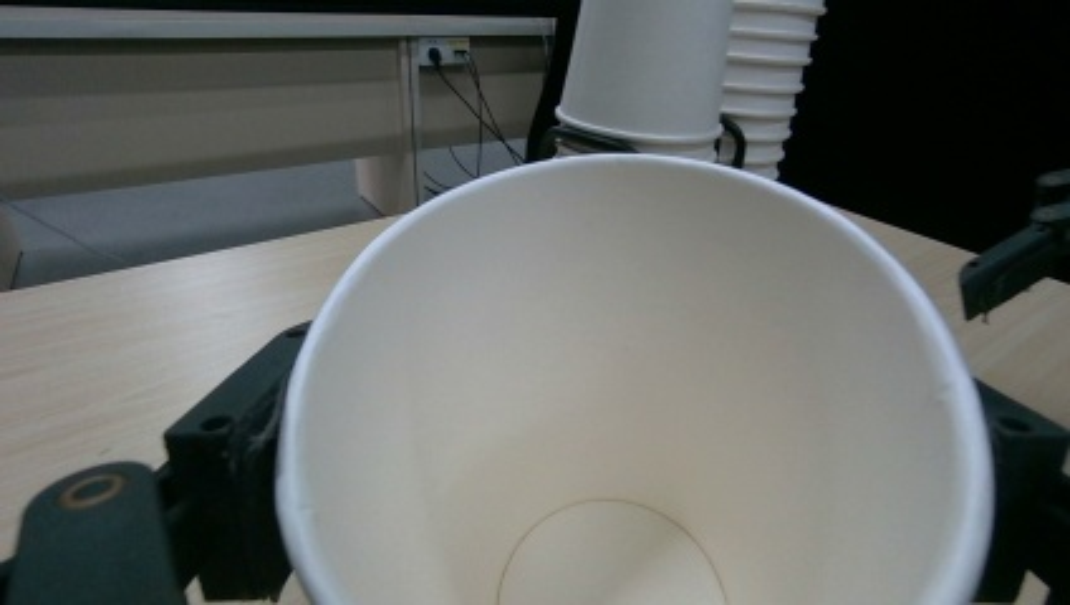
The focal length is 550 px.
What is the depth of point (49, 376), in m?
0.287
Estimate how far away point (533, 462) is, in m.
0.120
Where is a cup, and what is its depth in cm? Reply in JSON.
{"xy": [632, 404], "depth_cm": 10.9}
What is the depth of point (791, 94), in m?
0.327
